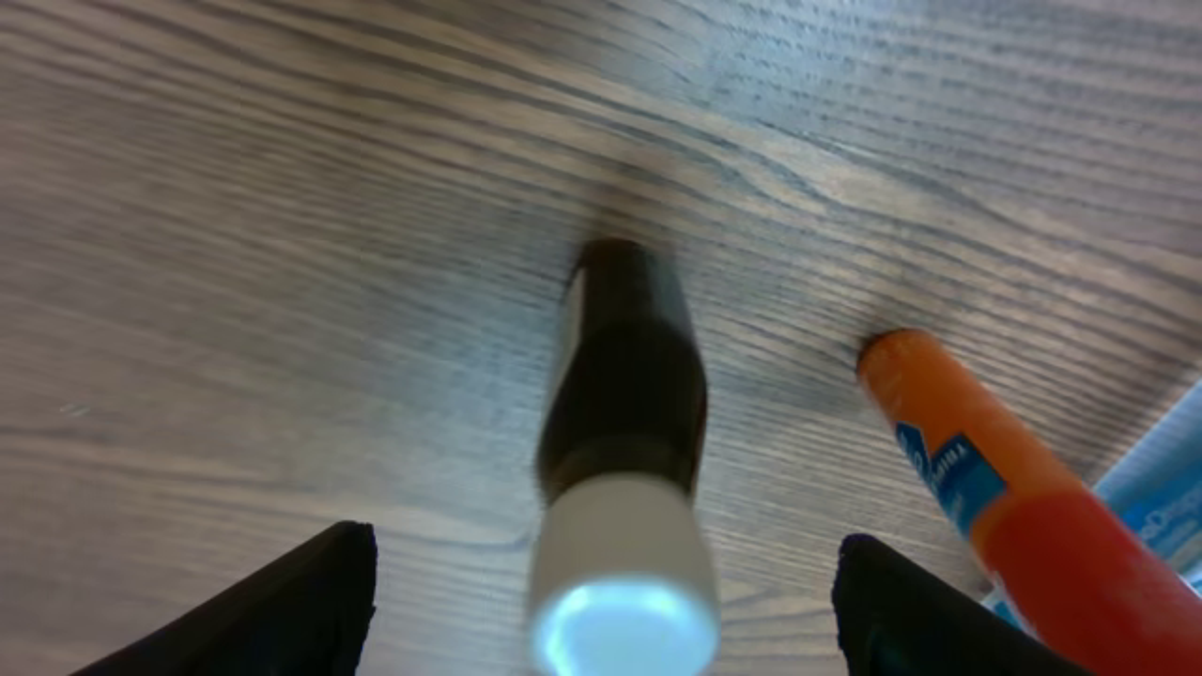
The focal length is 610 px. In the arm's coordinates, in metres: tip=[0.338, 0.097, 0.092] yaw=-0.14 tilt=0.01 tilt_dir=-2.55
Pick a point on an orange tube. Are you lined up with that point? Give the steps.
Orange tube: at (1103, 601)
Going straight down, the gripper lands at: (598, 556)
Error right in the picture ≈ 0.088 m
Error up in the picture ≈ -0.015 m
Picture right, in the arm's axes = (cos(yaw), sin(yaw)) = (cos(-0.14), sin(-0.14)) = (0.990, -0.140)
Picture up, in the arm's axes = (-sin(yaw), cos(yaw)) = (0.140, 0.990)
Move = error right · picture right + error up · picture up = 0.088 · (0.990, -0.140) + (-0.015) · (0.140, 0.990) = (0.085, -0.027) m
Target = tip + move = (0.338, 0.097) + (0.085, -0.027) = (0.423, 0.070) m
Distance to move = √(0.085² + (-0.027)²) = 0.089 m
Lined up (within 0.02 m)? 0.089 ≥ 0.02, so no
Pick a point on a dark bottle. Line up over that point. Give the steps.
Dark bottle: at (624, 598)
Going straight down, the gripper lands at: (598, 556)
Error right in the picture ≈ 0.003 m
Error up in the picture ≈ 0.005 m (as if seen from straight overhead; perspective puts the point's pixel below the landing spot)
Picture right, in the arm's axes = (cos(yaw), sin(yaw)) = (cos(-0.14), sin(-0.14)) = (0.990, -0.140)
Picture up, in the arm's axes = (-sin(yaw), cos(yaw)) = (0.140, 0.990)
Move = error right · picture right + error up · picture up = 0.003 · (0.990, -0.140) + 0.005 · (0.140, 0.990) = (0.004, 0.005) m
Target = tip + move = (0.338, 0.097) + (0.004, 0.005) = (0.342, 0.102) m
Distance to move = √(0.004² + 0.005²) = 0.006 m
Lined up to begin with (within 0.02 m)? 0.006 < 0.02, so yes
